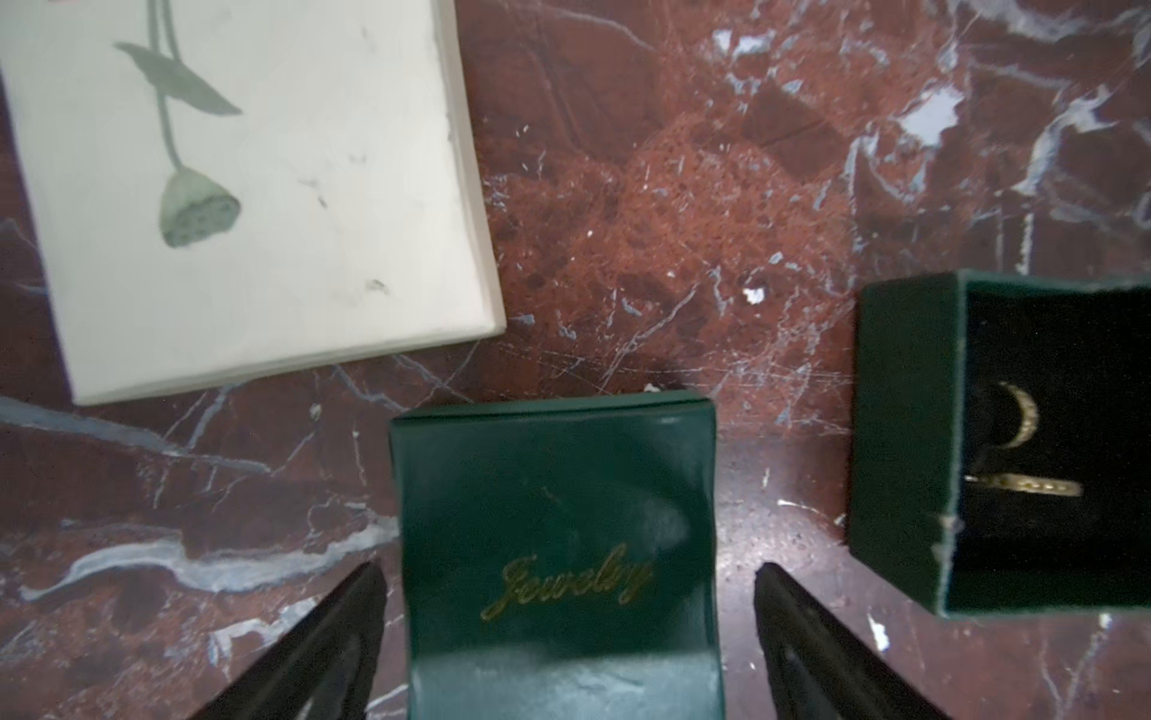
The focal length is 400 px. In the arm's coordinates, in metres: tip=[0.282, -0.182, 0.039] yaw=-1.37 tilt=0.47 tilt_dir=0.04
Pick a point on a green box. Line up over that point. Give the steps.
Green box: pixel (1029, 331)
Where the gripper would land: (570, 563)
Error right in the image ~ 0.133 m
Error up in the image ~ 0.057 m
Image right, in the arm's axes = (cos(yaw), sin(yaw)) = (cos(-1.37), sin(-1.37)) = (0.199, -0.980)
Image up, in the arm's axes = (-sin(yaw), cos(yaw)) = (0.980, 0.199)
Move = error right * image right + error up * image up = 0.133 * (0.199, -0.980) + 0.057 * (0.980, 0.199) = (0.082, -0.119) m
Target = tip + move = (0.282, -0.182) + (0.082, -0.119) = (0.364, -0.301) m
Distance to move = sqrt(0.082**2 + (-0.119)**2) = 0.145 m
Lined up before moving (within 0.02 m)? 0.145 >= 0.02, so no
